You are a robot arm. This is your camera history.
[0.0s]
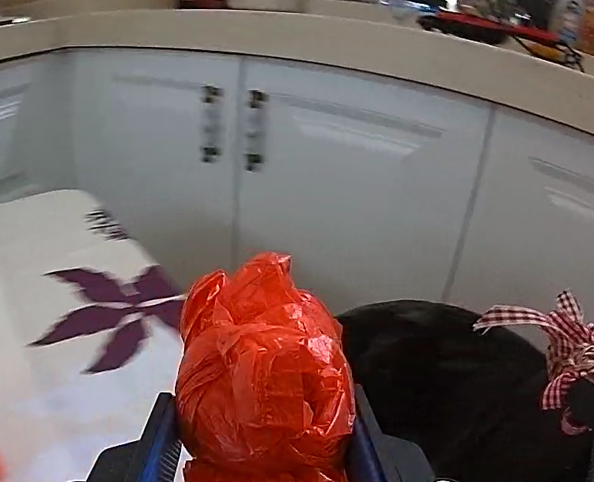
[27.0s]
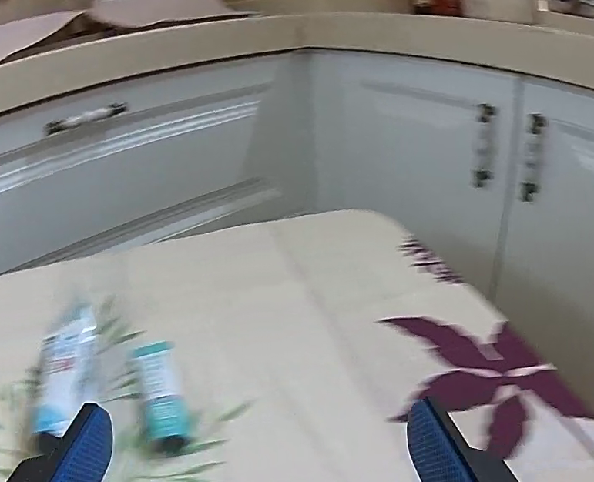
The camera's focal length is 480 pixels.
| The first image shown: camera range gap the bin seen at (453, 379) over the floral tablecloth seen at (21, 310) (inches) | 7 |
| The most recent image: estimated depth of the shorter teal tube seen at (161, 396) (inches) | 9 |
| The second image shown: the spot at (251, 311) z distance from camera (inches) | 12 |
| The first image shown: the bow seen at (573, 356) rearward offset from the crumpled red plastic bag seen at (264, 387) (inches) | 4 |
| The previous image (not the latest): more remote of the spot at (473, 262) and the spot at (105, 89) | spot at (105, 89) |
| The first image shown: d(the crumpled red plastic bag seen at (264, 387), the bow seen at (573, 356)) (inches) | 6 |
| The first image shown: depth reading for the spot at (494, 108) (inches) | 20 |
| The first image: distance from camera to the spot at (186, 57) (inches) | 26 |
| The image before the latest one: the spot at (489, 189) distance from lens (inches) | 21 |
